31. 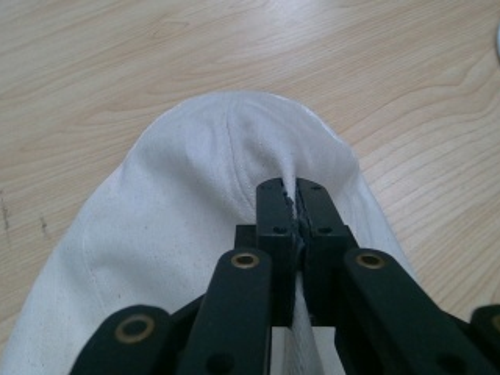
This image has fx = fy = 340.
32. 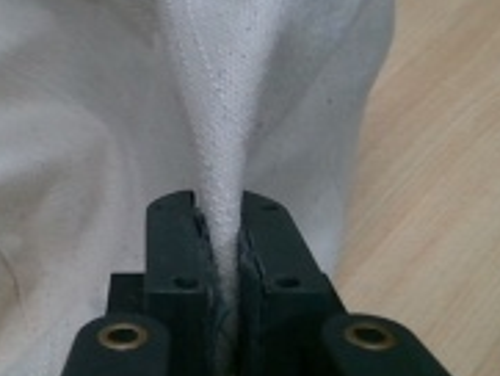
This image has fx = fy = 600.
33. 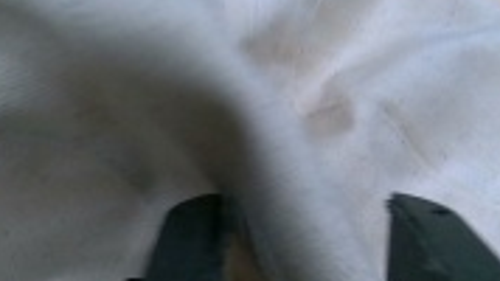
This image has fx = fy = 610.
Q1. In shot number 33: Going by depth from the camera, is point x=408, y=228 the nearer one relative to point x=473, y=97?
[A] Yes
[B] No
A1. [A] Yes

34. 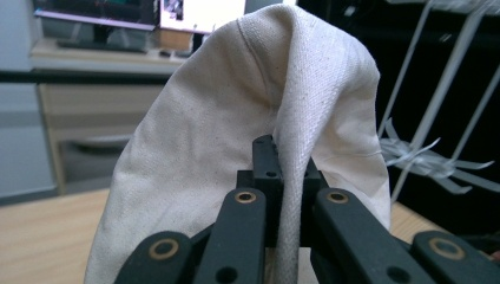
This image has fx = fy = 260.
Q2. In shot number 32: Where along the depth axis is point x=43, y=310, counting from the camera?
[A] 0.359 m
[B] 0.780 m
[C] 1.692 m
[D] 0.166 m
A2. [D] 0.166 m

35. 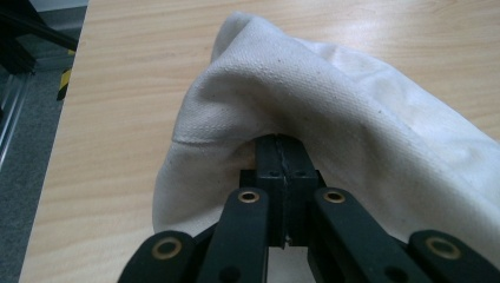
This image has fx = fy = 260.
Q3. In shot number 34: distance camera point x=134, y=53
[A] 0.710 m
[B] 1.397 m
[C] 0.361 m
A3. [B] 1.397 m

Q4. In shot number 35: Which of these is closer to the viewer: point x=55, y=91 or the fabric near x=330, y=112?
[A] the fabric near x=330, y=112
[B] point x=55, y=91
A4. [A] the fabric near x=330, y=112

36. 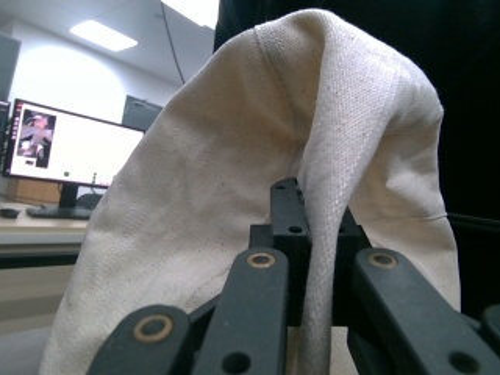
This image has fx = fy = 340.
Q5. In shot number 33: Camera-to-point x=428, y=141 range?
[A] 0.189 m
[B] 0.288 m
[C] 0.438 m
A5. [A] 0.189 m

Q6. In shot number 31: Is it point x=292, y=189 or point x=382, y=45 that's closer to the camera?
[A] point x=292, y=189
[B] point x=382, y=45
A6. [A] point x=292, y=189

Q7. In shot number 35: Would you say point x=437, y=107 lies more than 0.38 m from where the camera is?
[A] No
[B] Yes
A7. [A] No

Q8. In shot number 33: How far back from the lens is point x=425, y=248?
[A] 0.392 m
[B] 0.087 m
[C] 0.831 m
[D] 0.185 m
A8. [B] 0.087 m

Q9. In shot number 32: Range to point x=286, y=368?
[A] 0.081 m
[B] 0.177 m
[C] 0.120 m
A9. [A] 0.081 m

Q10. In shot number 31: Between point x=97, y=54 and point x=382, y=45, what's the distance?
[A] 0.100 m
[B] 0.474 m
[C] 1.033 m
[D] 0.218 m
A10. [D] 0.218 m

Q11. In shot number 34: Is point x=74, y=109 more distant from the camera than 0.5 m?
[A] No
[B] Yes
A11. [B] Yes

